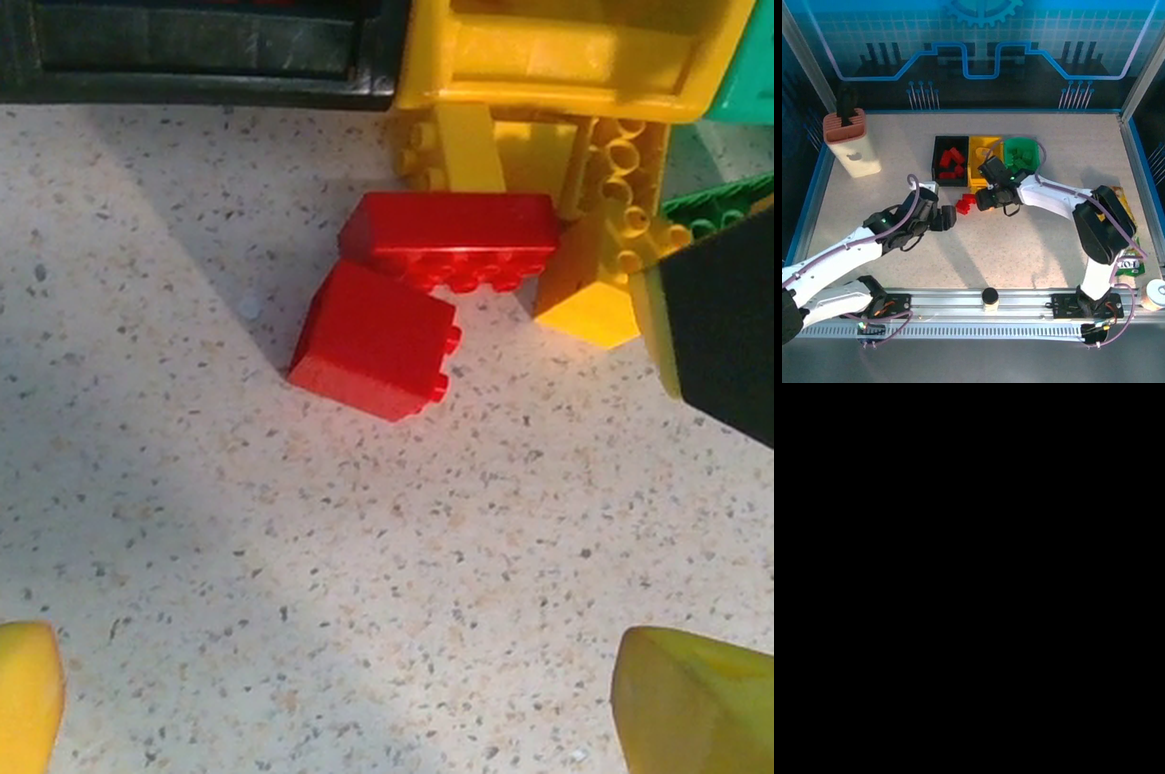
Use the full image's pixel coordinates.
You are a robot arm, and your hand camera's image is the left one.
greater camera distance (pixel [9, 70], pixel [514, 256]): pixel [514, 256]
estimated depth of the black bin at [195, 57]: 20.9 cm
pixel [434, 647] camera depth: 22.8 cm
